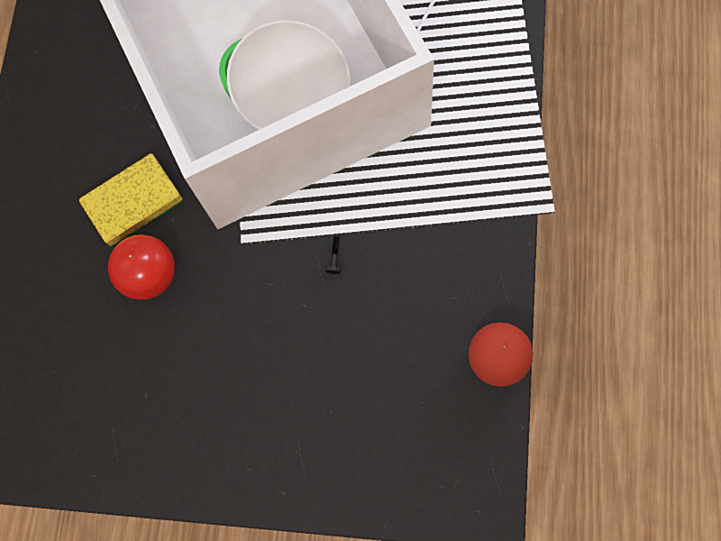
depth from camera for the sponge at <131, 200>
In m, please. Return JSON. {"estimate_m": 1.108}
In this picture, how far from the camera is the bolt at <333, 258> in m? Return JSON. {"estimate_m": 1.085}
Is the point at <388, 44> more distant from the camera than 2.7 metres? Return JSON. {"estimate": false}
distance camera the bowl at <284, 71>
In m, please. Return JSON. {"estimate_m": 1.137}
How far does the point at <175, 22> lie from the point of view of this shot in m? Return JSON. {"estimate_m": 1.199}
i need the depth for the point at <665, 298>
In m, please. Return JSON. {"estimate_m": 1.679}
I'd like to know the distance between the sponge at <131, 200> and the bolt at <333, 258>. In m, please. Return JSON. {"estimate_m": 0.263}
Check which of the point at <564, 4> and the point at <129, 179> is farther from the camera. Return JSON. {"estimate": "point at <564, 4>"}
